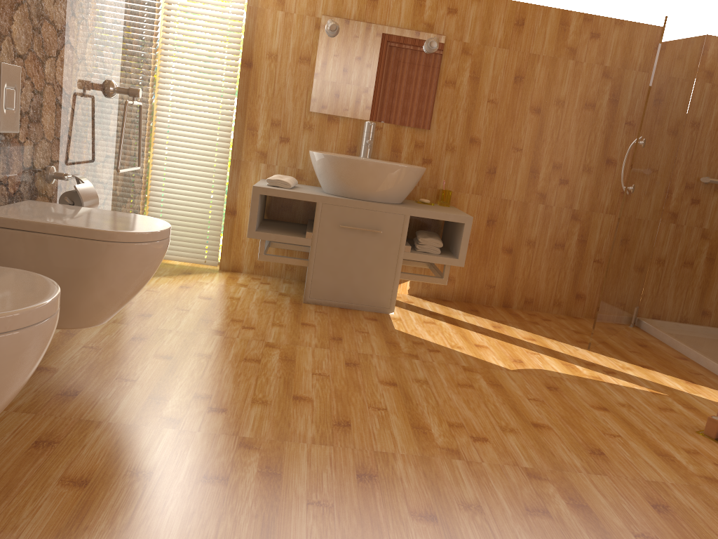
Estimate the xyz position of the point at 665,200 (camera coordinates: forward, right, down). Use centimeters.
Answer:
(376, 186, -42)

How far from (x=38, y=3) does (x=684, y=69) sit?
3064 mm

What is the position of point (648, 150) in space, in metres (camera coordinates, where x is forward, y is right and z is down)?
(3.09, 1.44, -0.59)

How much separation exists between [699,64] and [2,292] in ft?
12.5

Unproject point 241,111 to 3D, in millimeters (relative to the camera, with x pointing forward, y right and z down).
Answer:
(3510, -663, -893)

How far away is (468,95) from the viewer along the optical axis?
3.56 meters

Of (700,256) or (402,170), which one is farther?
(700,256)

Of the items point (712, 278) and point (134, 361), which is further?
point (712, 278)

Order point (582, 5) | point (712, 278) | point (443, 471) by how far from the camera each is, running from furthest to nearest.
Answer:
point (712, 278)
point (582, 5)
point (443, 471)

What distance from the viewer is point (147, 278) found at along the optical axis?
1.96 m

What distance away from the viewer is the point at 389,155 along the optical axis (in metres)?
3.61

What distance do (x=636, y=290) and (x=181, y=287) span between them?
2.60 meters

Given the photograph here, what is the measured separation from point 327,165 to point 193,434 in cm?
175

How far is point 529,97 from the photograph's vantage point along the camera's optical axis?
3.59 m

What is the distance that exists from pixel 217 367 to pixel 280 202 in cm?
157

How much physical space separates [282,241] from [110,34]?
1.21 metres

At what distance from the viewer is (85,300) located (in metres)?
1.84

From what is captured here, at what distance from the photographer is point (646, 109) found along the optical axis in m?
2.88

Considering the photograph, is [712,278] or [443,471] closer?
[443,471]

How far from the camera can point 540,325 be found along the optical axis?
3.54 meters

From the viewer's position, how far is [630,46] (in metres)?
3.56

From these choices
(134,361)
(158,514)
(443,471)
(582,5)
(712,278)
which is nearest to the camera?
(158,514)

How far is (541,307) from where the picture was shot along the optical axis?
3.86 m
